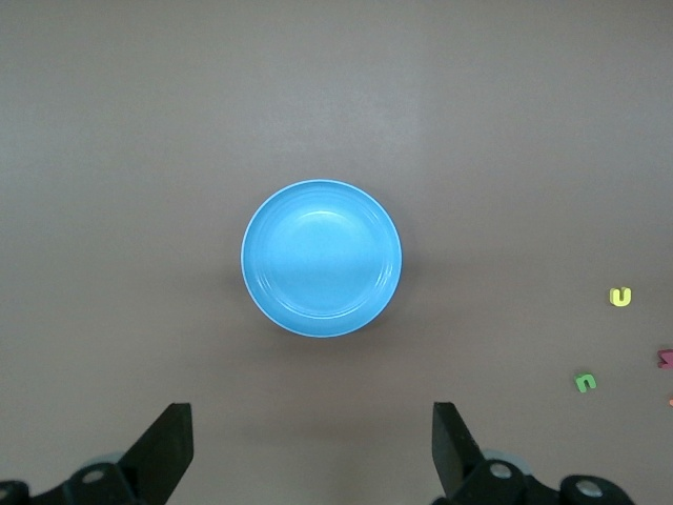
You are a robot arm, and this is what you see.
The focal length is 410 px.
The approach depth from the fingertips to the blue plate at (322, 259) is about 14.1 inches.
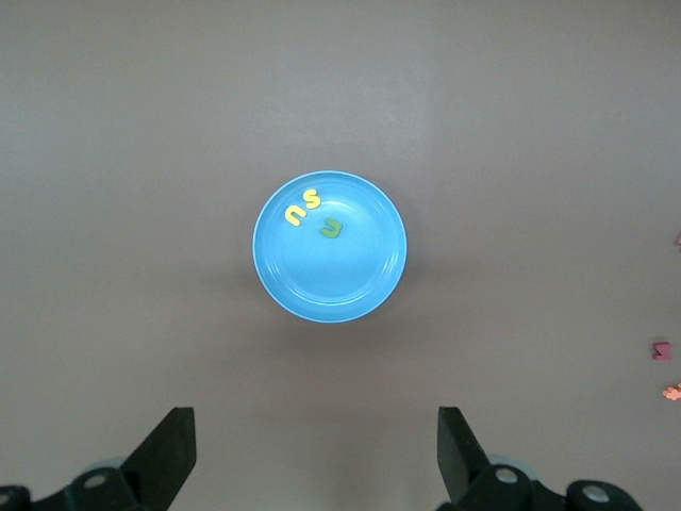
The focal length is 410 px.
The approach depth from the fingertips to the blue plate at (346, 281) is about 15.4 inches.
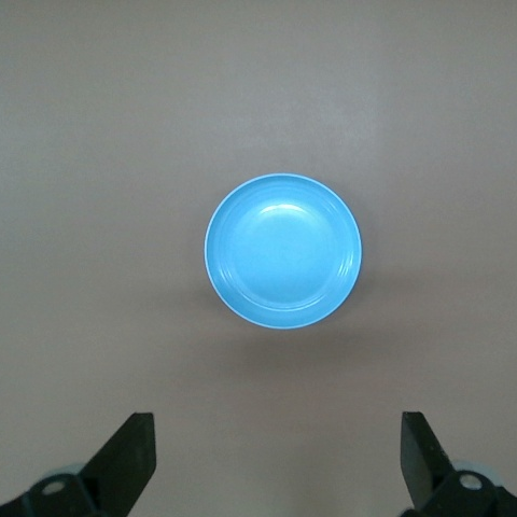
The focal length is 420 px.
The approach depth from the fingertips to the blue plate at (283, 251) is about 15.1 inches.
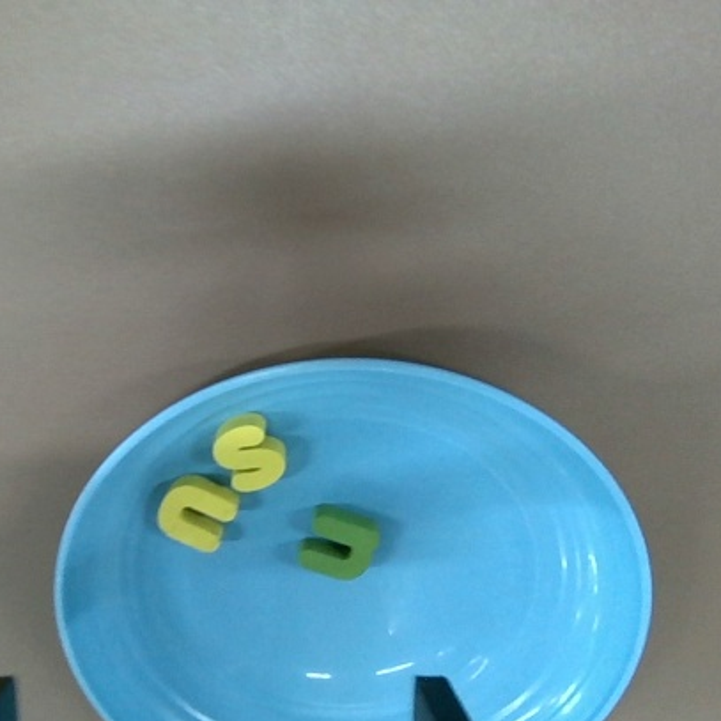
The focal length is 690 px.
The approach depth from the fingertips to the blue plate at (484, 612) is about 3.1 inches.
